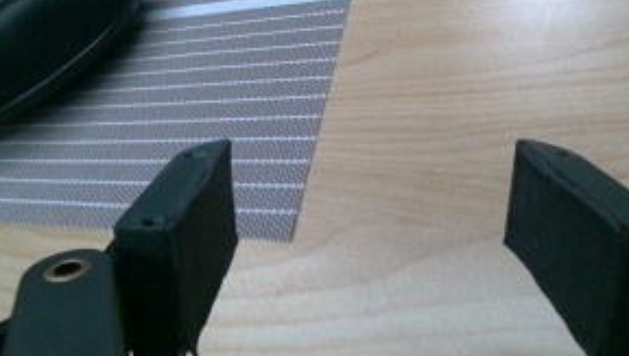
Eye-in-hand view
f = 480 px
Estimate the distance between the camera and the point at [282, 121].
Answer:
23.0 centimetres
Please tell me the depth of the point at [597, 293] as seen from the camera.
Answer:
7.1 centimetres
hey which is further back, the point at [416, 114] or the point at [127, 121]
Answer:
the point at [127, 121]
